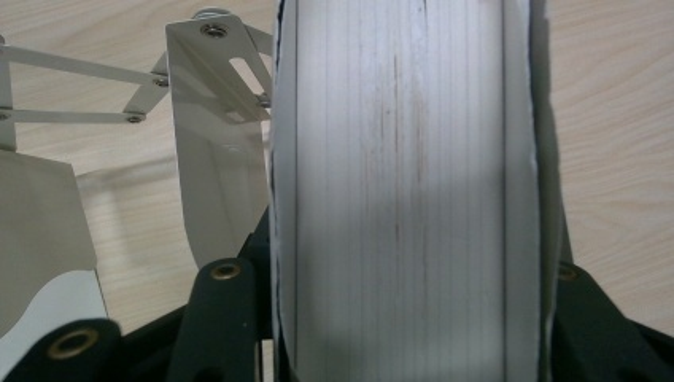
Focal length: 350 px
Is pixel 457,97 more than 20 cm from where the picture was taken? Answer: no
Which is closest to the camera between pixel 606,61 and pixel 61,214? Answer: pixel 61,214
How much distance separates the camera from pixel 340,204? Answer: 6.6 cm
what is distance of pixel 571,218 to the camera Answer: 26.5 cm
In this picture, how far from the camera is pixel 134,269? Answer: 25.7 cm
